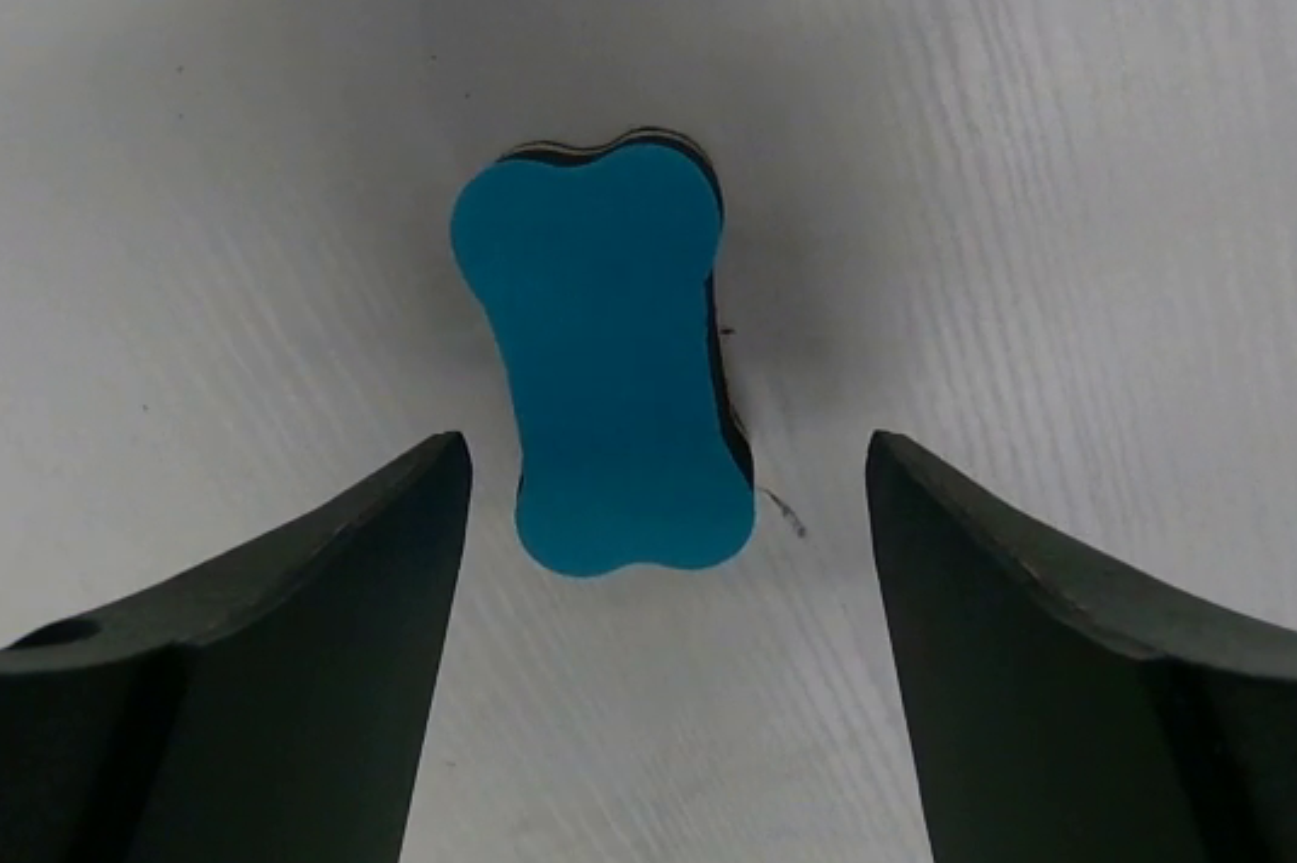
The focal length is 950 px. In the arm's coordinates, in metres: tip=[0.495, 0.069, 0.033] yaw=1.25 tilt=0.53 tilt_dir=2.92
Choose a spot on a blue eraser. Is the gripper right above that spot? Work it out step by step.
Blue eraser: pixel (585, 250)
Where the gripper would land: (663, 459)
Gap right in the image ~ -0.010 m
Gap up in the image ~ 0.034 m
Image right, in the arm's axes = (cos(yaw), sin(yaw)) = (cos(1.25), sin(1.25)) = (0.315, 0.949)
Image up, in the arm's axes = (-sin(yaw), cos(yaw)) = (-0.949, 0.315)
Move = gap right * image right + gap up * image up = -0.010 * (0.315, 0.949) + 0.034 * (-0.949, 0.315) = (-0.035, 0.001) m
New position = tip + move = (0.495, 0.069) + (-0.035, 0.001) = (0.460, 0.070) m
Distance to move = sqrt((-0.035)**2 + 0.001**2) = 0.035 m
Lined up (within 0.02 m)? 0.035 >= 0.02, so no
